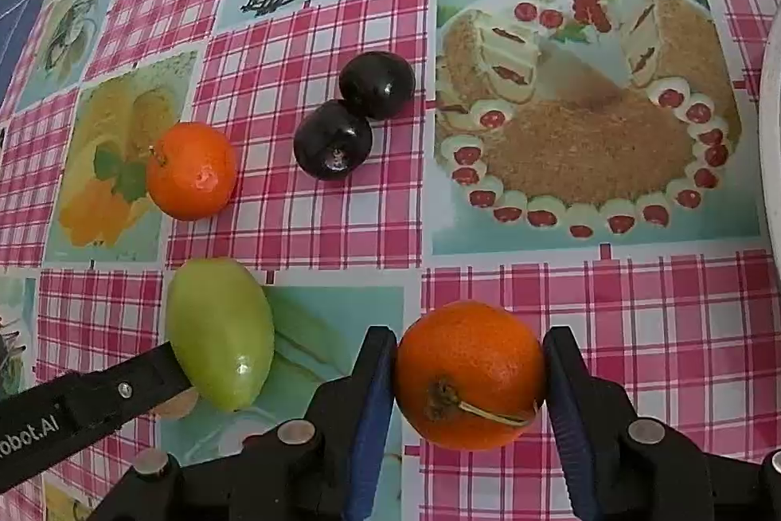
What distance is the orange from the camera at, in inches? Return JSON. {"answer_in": 3.8}
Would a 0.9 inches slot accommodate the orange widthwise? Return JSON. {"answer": false}
